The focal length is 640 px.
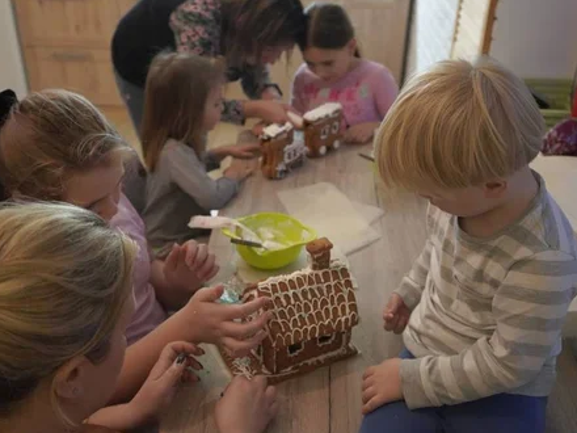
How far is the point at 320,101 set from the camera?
202 centimetres

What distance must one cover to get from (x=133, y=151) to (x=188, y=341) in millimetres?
436

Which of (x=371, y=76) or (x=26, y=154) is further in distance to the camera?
(x=371, y=76)

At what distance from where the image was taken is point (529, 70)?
5.87 ft

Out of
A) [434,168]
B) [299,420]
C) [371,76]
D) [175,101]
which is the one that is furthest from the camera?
[371,76]

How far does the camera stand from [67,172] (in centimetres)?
106

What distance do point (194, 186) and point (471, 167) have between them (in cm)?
84

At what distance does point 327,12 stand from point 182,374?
117cm

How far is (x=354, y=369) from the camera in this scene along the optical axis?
109 centimetres

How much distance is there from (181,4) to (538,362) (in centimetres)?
146

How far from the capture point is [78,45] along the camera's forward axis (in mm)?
3416

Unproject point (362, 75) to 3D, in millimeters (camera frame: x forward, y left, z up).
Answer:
(1996, -232, 441)

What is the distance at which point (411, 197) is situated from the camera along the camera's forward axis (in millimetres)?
1592

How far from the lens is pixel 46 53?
11.3ft

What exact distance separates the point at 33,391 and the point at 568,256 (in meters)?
0.69

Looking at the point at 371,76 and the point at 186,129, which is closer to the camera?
the point at 186,129

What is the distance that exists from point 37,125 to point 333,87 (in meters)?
1.14

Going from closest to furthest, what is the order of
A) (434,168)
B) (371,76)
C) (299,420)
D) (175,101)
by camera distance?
1. (434,168)
2. (299,420)
3. (175,101)
4. (371,76)

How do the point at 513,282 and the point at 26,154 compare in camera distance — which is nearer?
the point at 513,282

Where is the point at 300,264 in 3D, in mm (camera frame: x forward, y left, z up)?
(1295, -25, -96)

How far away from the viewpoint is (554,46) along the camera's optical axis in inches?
69.1

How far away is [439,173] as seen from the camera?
2.75 ft

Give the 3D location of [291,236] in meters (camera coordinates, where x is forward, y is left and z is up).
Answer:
(1.35, -0.01, -0.04)
